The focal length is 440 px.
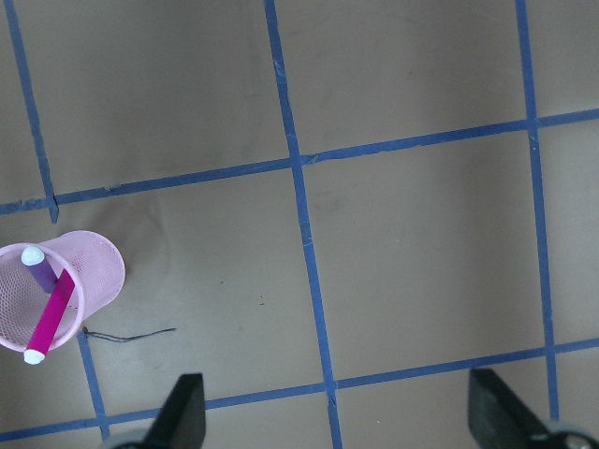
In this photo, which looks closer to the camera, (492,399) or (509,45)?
(492,399)

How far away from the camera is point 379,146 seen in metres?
0.433

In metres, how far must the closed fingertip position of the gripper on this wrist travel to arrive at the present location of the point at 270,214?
0.292

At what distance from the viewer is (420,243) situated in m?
0.448

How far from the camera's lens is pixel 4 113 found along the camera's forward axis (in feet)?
1.388

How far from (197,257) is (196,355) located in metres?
0.106

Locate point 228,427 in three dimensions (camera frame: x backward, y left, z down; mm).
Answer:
(-471, 79, 220)

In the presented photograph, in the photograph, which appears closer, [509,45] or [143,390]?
[509,45]

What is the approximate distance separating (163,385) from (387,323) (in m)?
0.247

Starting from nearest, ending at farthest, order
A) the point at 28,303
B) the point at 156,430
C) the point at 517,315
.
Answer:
1. the point at 156,430
2. the point at 28,303
3. the point at 517,315

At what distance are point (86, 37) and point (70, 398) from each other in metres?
0.371

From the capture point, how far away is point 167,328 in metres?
0.455

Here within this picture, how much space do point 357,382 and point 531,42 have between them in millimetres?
386

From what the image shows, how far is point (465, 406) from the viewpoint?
472mm

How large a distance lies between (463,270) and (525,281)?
67mm

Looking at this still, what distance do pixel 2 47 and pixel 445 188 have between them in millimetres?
455

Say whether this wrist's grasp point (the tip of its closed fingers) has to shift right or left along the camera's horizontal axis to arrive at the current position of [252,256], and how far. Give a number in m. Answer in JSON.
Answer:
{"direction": "left", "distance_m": 0.062}

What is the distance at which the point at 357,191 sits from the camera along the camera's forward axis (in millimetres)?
439

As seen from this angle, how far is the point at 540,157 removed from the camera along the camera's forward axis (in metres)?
0.438

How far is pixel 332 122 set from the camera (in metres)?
0.430

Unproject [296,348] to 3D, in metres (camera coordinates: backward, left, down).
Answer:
(-0.460, 0.006, 0.131)

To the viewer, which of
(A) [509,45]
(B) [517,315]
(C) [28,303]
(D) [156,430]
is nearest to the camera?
(D) [156,430]

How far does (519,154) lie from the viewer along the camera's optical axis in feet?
1.435

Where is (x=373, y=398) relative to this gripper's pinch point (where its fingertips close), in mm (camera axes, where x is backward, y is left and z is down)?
(-309, -66, 129)

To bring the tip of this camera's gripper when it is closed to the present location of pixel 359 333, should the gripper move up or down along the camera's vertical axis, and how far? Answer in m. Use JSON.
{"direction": "down", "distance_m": 0.057}

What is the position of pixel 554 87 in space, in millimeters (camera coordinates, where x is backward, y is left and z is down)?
(-429, -250, -136)

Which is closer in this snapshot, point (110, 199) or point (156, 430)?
point (156, 430)
